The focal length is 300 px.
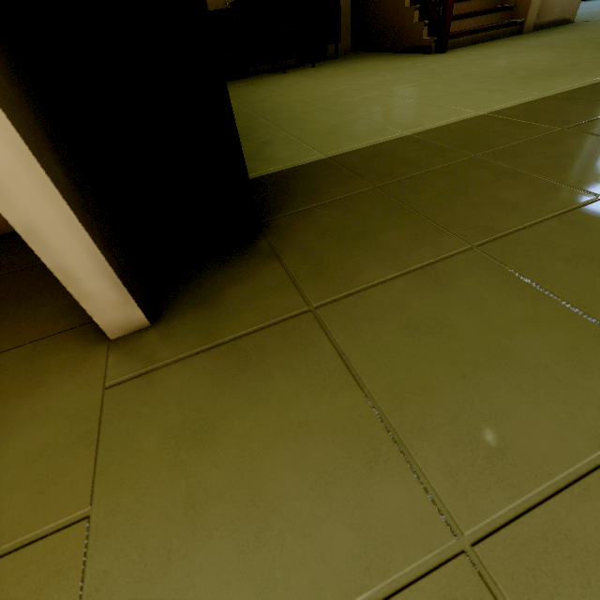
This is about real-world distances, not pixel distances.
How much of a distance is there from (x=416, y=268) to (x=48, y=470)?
0.90m

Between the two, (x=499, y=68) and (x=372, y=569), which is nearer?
(x=372, y=569)

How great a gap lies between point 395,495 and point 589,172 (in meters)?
1.31

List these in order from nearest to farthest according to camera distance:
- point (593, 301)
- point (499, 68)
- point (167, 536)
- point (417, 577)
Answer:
point (417, 577) < point (167, 536) < point (593, 301) < point (499, 68)

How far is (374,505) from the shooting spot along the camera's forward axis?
0.44 meters

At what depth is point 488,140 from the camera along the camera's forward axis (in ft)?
4.63

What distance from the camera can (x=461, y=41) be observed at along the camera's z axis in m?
3.73

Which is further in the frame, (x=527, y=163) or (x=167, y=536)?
(x=527, y=163)

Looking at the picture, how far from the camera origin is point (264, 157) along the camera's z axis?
1633 millimetres

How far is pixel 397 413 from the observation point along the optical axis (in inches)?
20.9

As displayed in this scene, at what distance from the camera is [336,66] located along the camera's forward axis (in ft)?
13.1

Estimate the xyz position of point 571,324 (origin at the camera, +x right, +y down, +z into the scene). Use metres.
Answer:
(0.56, 0.05, 0.62)

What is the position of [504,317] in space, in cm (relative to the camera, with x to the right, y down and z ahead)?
(45, 4, 65)

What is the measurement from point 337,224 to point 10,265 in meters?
1.21

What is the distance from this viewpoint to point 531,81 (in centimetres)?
211

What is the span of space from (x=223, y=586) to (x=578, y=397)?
0.62m

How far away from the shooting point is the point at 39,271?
1.05m

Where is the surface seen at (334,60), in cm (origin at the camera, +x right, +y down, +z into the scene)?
(51, -357, 448)

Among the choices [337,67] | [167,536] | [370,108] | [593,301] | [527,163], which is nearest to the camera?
[167,536]

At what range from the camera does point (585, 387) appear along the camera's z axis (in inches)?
20.6

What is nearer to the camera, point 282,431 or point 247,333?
point 282,431

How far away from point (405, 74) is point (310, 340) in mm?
3340

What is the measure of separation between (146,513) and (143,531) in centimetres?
2
